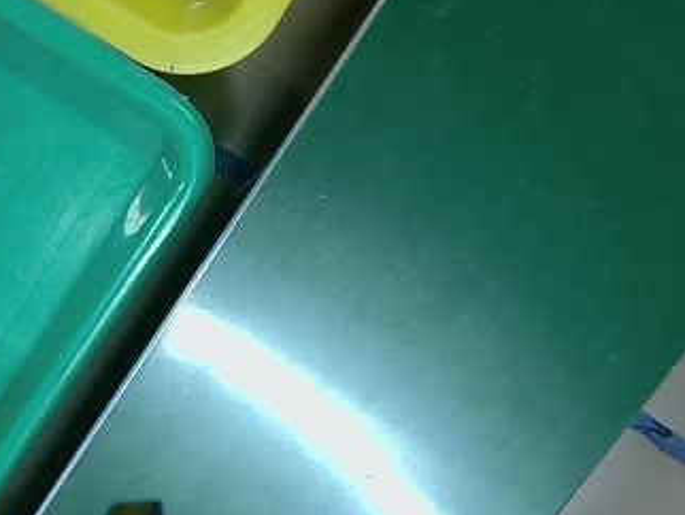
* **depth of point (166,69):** 340 millimetres.
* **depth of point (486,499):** 350 millimetres.
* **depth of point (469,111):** 306 millimetres.
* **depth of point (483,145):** 309 millimetres.
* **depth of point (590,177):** 312 millimetres.
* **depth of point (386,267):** 323 millimetres.
